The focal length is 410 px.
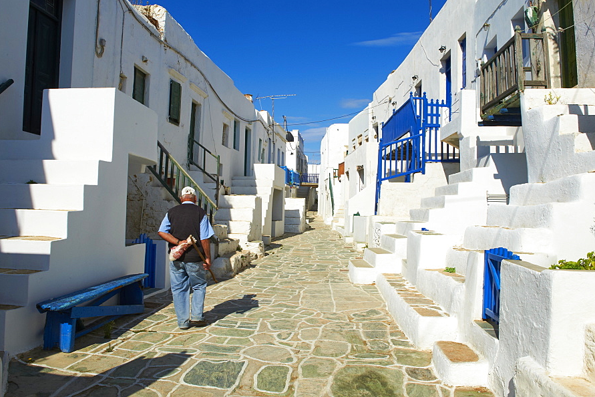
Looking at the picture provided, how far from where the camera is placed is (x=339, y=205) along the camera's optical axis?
23.9m

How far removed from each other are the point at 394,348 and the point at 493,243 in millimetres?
1846

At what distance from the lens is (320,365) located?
3.70 metres

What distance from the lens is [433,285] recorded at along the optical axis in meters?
4.79

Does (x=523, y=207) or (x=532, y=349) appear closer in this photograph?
(x=532, y=349)

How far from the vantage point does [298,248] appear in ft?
40.9

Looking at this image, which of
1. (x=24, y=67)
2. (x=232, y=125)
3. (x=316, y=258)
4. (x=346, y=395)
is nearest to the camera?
(x=346, y=395)

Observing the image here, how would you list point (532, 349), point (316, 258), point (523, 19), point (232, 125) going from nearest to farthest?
point (532, 349), point (523, 19), point (316, 258), point (232, 125)

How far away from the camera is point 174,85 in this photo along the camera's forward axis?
437 inches

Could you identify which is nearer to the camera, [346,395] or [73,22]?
[346,395]

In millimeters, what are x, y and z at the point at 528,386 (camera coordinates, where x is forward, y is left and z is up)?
(2495, -1404, -1142)

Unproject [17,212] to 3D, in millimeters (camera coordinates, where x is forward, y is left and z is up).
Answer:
(4334, 2951, -144)

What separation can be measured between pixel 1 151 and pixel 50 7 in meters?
3.01

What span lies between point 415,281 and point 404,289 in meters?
0.26

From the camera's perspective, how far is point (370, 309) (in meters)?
5.62

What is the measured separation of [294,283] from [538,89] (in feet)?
16.3

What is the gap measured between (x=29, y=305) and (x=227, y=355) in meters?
1.85

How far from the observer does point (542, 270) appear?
2.58m

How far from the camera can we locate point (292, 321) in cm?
506

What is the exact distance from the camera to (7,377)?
312 cm

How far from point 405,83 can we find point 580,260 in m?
13.2

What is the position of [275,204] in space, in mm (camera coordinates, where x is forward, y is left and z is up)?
(15569, 837, -241)

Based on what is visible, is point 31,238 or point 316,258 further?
point 316,258
